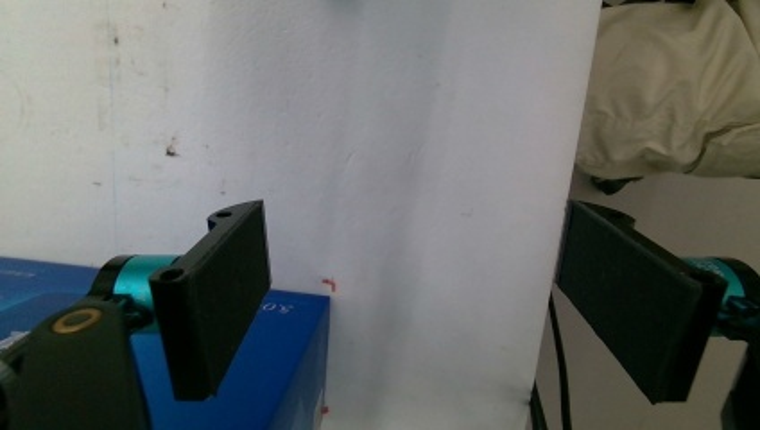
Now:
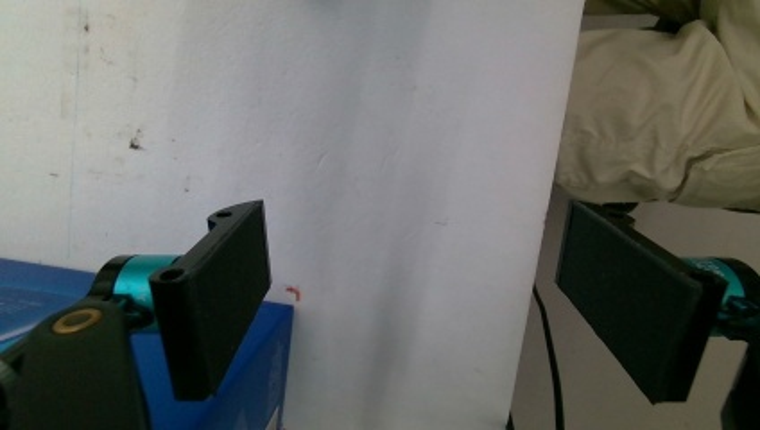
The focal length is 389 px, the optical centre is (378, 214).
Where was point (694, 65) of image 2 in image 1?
[713, 39]
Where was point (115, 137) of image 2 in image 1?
[152, 145]
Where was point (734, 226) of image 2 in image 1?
[748, 190]
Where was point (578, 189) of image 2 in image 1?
[593, 167]
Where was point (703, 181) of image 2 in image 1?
[720, 155]
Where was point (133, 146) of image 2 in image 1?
[169, 153]
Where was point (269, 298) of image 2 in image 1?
[306, 289]
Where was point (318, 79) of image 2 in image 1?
[343, 81]
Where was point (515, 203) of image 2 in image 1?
[537, 192]
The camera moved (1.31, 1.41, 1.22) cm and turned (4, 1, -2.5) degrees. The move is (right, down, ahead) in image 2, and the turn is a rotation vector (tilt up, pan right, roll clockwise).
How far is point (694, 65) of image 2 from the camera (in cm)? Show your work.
Match in image 1: (713, 39)
Lens distortion: small
With the camera's turn undone = (713, 39) rotated by (-4, -1, 2.5) degrees = (699, 87)
Disparity in y = 87 − 65 = 22 px
Pixels from centre = 87 − 214 = -127 px
Depth = (focal length × move down − pixels from centre × move ahead) / disparity = (389 × 1.41 − (-127) × 1.22) / 22 = (548.49 − (-154.94)) / 22 = 703.43 / 22 = 32.0 cm
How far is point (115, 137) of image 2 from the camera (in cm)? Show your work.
Match in image 1: (152, 145)
Lens distortion: small
With the camera's turn undone = (152, 145) rotated by (-4, -1, 2.5) degrees = (148, 162)
Disparity in x = 148 − 115 = 33 px
Pixels from centre = 148 − 378 = -230 px
Depth = (focal length × move right − pixels from centre × move ahead) / disparity = (389 × 1.31 − (-230) × 1.22) / 33 = (509.59 − (-280.6)) / 33 = 790.19 / 33 = 23.9 cm
